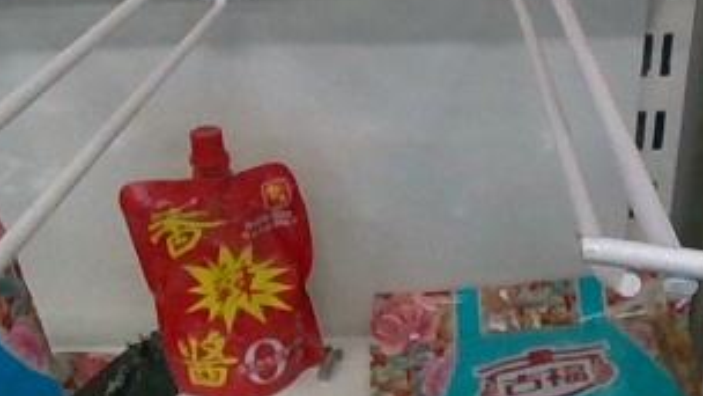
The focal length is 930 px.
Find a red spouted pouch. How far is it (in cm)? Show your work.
Position in the image: (220, 239)
Opposite edges: (148, 288), (311, 237)
Apparent size = √((311 - 148)² + (288 - 237)²) = 171 px
Physical size ≈ 9.6 cm
Distance from the camera = focal length × physical size / apparent size = 930 × 9.6 / 171 = 52.2 cm
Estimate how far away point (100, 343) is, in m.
0.599
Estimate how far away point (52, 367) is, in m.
0.365
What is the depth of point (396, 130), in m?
0.547
